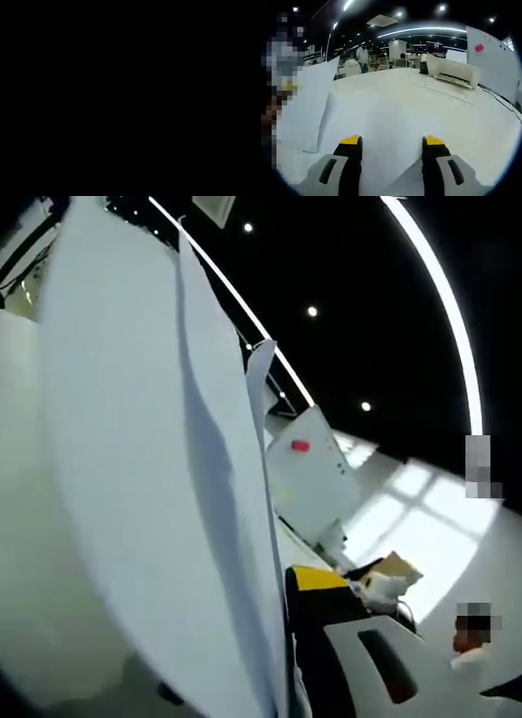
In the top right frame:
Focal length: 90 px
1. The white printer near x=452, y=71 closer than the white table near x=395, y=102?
No
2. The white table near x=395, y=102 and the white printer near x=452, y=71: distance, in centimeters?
Somewhere around 50.7 cm.
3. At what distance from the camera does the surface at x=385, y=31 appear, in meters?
The surface at x=385, y=31 sits about 3.330 m away.
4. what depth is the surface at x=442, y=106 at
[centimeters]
20.5 cm, roughly.
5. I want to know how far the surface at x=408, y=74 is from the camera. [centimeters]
The depth is 60.0 cm.
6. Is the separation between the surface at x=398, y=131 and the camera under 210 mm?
Yes
